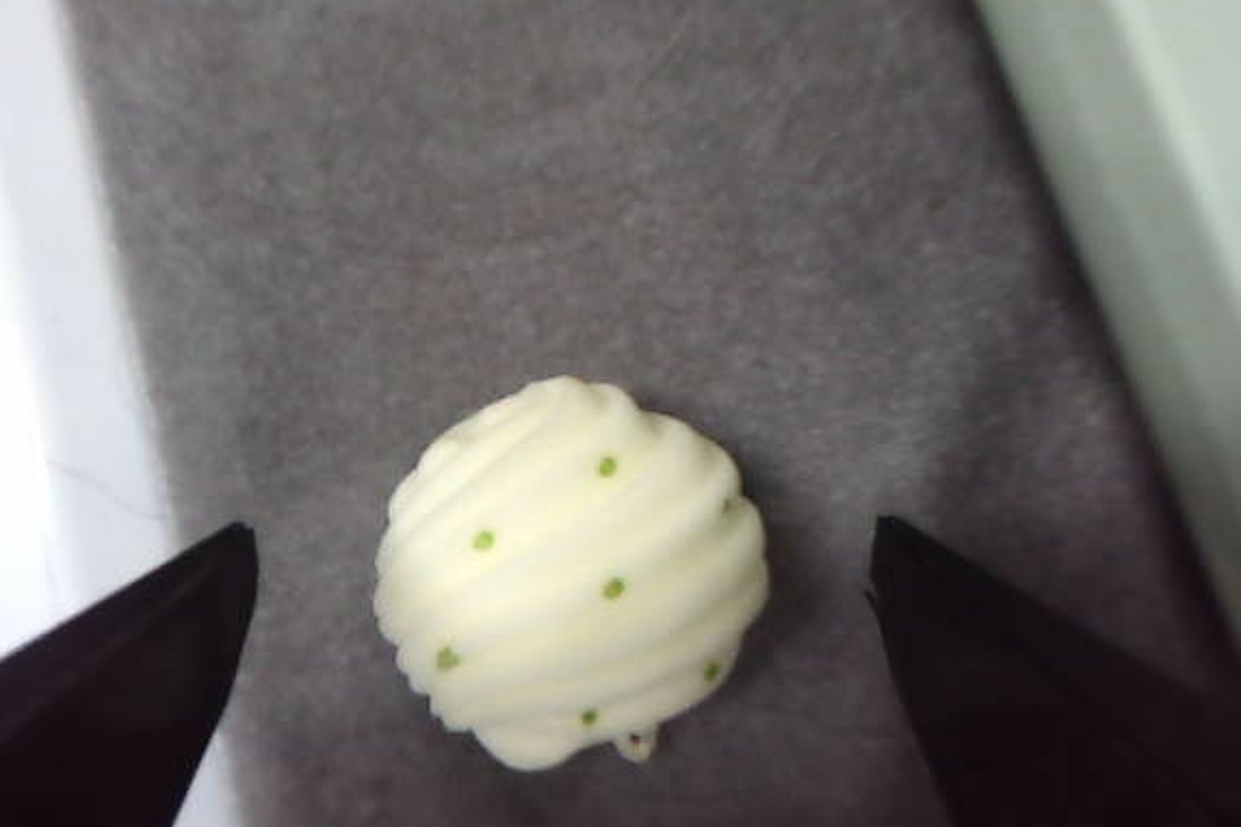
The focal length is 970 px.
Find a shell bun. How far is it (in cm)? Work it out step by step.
Location: (575, 598)
Endpoints: (408, 474), (725, 677)
Apparent span = √((725 − 408)² + (677 − 474)²) = 376 px
Physical span ≈ 5.4 cm
Distance = focal length × physical span ÷ apparent span = 970 × 5.4 ÷ 376 = 13.9 cm
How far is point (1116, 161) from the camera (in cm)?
13.2
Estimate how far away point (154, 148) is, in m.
0.173
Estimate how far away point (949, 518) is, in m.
0.166
